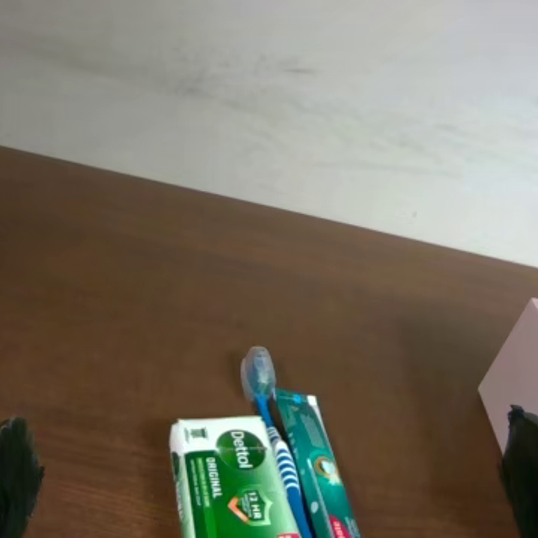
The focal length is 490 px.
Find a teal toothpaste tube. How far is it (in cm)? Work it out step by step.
Location: (325, 492)
Edges: (298, 469), (334, 458)
Size in the image = √((334 − 298)² + (469 − 458)²) = 38 px
Real size ≈ 2.2 cm
Distance from the camera = focal length × real size / size in the image = 490 × 2.2 / 38 = 28.4 cm
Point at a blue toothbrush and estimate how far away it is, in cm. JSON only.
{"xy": [259, 375], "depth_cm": 33.1}
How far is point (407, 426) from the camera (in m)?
0.347
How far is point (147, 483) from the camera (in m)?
0.269
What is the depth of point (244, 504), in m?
0.237
